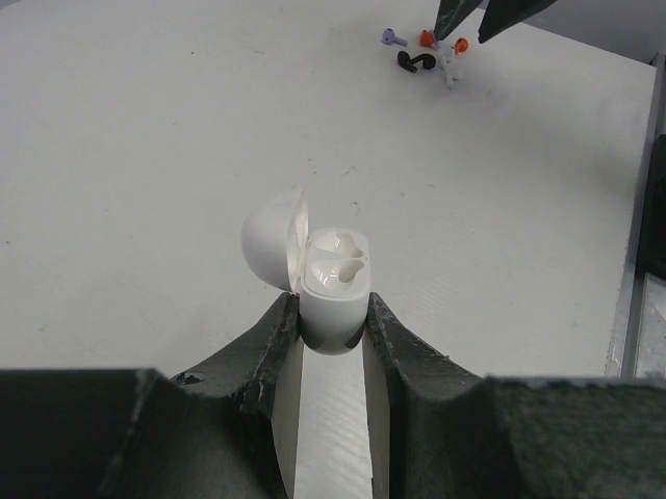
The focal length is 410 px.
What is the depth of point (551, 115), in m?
0.44
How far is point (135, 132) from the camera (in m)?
0.37
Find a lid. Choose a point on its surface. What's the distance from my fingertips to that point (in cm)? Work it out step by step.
Where the fingertips would meet: at (333, 303), depth ≈ 14.9 cm
Lid: at (274, 236), depth ≈ 11.3 cm
Forward = object depth − fingertip depth = 11.3 − 14.9 = -3.6 cm
Right of the fingertips ≈ -1.6 cm
Down from the fingertips ≈ -2.3 cm
Distance = √(forward² + right² + down²) = √((-3.6)² + (-1.6)² + (-2.3)²) = 4.6 cm
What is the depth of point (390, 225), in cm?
32.8
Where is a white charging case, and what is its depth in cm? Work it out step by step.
Position in the image: (323, 265)
Opposite edges: (270, 202), (362, 328)
Size in the image = √((362 − 270)² + (328 − 202)²) = 156 px
Real size ≈ 4.6 cm
Depth = focal length × real size ÷ size in the image = 410 × 4.6 ÷ 156 = 12.1 cm
